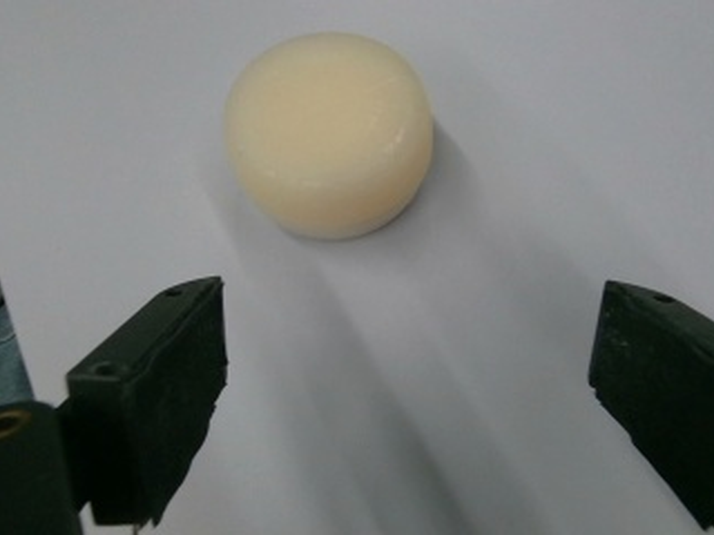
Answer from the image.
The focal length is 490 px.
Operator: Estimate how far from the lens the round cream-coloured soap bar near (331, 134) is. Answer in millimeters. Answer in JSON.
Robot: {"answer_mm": 137}
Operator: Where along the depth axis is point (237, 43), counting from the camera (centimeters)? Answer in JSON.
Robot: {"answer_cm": 20.6}
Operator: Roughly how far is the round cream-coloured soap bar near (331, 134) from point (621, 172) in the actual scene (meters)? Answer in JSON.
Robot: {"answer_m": 0.104}
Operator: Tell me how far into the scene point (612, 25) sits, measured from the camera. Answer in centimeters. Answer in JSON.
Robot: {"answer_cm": 19.3}
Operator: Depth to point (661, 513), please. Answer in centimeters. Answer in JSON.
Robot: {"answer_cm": 12.9}
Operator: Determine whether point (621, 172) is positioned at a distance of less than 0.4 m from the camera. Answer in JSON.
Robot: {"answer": true}
